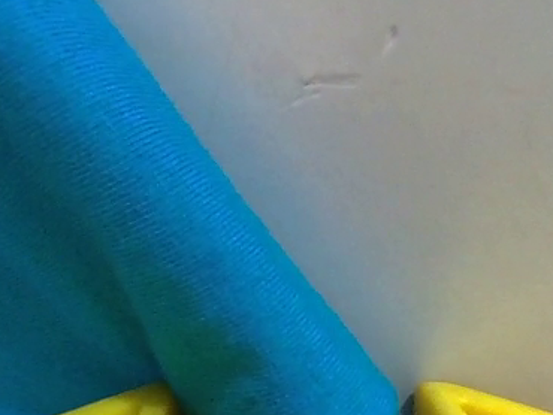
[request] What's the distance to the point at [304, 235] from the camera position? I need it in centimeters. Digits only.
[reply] 8.4
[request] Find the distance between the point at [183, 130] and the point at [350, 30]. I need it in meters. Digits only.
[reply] 0.024
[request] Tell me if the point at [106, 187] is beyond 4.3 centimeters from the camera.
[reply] Yes.
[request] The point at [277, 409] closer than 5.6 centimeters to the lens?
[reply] No.
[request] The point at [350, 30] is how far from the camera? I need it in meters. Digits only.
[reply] 0.072
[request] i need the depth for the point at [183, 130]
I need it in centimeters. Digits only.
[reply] 7.3
